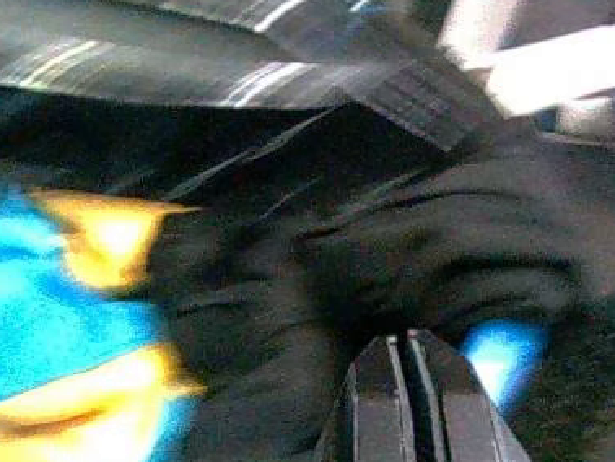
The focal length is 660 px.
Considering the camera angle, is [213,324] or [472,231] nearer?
[472,231]

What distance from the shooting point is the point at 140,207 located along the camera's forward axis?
288mm

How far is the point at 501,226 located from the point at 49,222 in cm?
19.4

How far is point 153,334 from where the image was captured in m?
0.236

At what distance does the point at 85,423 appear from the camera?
0.208m

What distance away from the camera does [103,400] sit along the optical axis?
0.211 metres

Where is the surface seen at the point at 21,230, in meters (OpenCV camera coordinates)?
(-0.120, 0.000, 0.282)

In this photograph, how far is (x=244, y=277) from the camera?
21.7cm

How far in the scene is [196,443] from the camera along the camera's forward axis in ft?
0.602

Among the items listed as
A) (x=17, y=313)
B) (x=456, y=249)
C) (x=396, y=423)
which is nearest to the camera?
(x=396, y=423)

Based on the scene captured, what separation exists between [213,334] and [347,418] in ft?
0.436

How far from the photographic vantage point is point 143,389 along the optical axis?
21.6 centimetres

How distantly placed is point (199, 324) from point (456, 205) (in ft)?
0.304

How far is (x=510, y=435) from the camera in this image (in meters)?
0.081

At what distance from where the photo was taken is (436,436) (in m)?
0.079

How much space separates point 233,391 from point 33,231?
0.140 metres

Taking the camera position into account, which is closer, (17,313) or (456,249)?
(456,249)

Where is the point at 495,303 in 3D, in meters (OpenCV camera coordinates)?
(0.046, 0.018, 0.162)

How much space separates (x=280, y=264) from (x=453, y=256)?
0.064 meters

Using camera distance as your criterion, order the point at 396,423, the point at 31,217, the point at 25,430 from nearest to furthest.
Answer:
1. the point at 396,423
2. the point at 25,430
3. the point at 31,217

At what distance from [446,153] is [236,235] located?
81 millimetres

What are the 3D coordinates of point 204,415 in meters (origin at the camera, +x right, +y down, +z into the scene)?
(-0.030, 0.053, 0.189)
